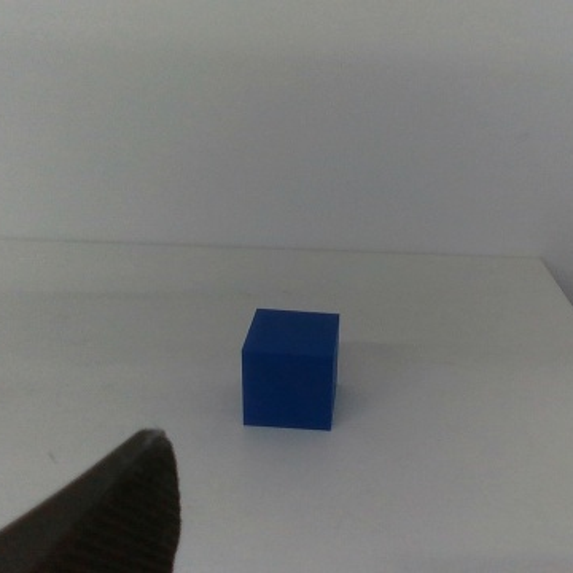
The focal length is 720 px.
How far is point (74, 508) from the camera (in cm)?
8.7
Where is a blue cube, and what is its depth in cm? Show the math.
Position in the image: (290, 370)
Endpoints: (285, 426), (293, 310)
Span in the image = √((293 - 285)² + (426 - 310)²) = 116 px
True span ≈ 6.9 cm
Distance from the camera = focal length × true span / span in the image = 720 × 6.9 / 116 = 42.8 cm
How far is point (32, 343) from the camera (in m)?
0.48
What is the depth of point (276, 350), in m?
0.39
